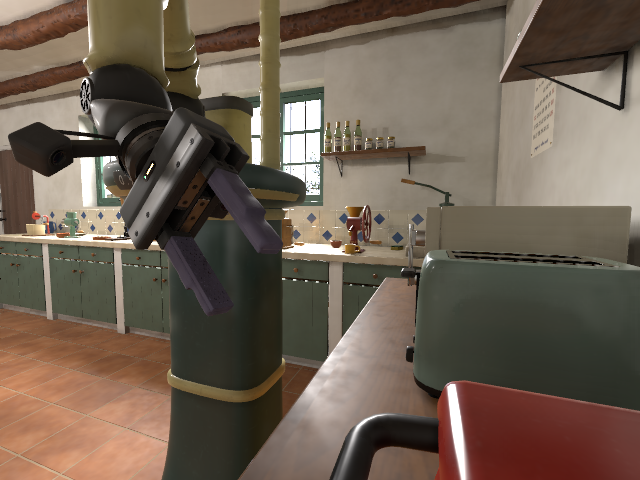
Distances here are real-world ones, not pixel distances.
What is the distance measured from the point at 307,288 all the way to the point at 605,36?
1818 mm

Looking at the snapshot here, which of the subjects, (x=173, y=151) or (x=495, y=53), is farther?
(x=495, y=53)

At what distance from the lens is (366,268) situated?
1.992m

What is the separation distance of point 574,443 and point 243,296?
0.610 metres

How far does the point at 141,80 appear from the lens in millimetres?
285

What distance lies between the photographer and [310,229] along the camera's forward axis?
2758 mm

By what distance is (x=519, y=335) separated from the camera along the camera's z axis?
0.365 metres

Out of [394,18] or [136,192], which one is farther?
[394,18]

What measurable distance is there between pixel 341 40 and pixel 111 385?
3086 millimetres

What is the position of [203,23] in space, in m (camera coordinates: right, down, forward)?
(-0.908, -1.688, 2.374)

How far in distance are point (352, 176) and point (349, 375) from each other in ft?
7.436

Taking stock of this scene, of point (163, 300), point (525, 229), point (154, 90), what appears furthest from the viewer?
point (163, 300)

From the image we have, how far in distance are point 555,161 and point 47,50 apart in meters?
4.031

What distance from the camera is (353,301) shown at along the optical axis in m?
2.039

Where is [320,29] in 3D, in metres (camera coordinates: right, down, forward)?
(0.004, -1.549, 2.241)

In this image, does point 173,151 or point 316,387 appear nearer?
point 173,151

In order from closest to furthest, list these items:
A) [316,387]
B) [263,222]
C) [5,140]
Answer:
[263,222], [316,387], [5,140]

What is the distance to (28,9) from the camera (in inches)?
87.71

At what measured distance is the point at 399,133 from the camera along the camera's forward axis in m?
2.443

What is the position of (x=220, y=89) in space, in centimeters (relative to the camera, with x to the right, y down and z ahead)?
(-97.4, -147.4, 298.2)

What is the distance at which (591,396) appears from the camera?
0.345 m

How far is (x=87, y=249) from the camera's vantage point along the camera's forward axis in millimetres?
2904

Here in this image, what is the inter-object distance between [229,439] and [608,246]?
892mm
